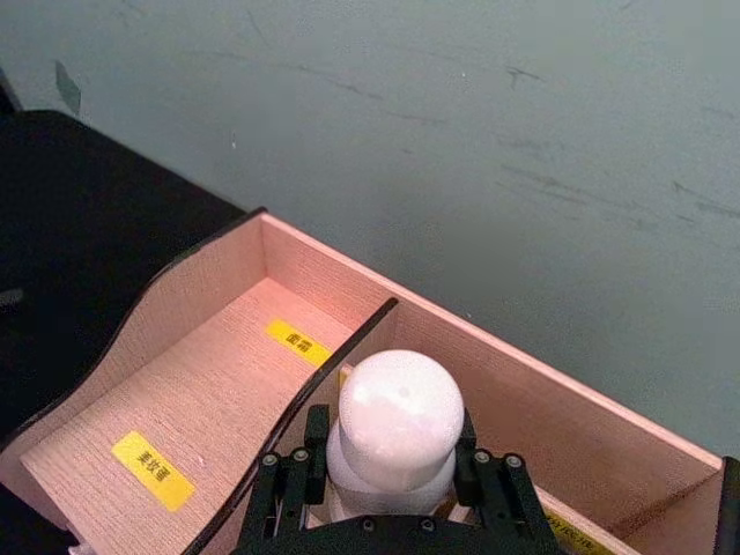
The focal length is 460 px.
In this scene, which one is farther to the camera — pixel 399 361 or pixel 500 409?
pixel 500 409

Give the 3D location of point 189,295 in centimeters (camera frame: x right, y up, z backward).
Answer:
(-10.6, -1.1, -27.0)

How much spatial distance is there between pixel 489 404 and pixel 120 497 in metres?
0.191

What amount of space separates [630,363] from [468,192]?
0.570ft

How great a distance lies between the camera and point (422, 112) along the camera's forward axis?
322 mm

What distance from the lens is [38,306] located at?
15.79 inches

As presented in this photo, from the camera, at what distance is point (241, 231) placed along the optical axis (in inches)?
11.06

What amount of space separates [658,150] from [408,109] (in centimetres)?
16.1

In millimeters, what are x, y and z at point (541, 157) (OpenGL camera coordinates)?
(111, 77, -290)

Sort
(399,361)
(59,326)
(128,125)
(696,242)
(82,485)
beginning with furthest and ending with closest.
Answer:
(128,125) → (59,326) → (696,242) → (82,485) → (399,361)

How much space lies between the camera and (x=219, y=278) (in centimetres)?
28.6

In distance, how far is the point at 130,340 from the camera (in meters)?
0.249

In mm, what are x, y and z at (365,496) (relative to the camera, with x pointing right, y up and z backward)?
(0, -63, -129)

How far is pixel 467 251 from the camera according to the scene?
0.367 meters

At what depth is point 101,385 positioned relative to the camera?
246 mm

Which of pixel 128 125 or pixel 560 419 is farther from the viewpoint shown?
pixel 128 125

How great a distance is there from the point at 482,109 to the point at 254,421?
0.236 metres

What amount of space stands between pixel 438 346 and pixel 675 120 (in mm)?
172

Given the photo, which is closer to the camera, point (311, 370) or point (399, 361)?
point (399, 361)

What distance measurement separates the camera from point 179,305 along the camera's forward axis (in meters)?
0.268

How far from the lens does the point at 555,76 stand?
259mm

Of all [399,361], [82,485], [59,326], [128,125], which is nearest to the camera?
[399,361]

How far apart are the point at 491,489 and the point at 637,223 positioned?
0.717 feet
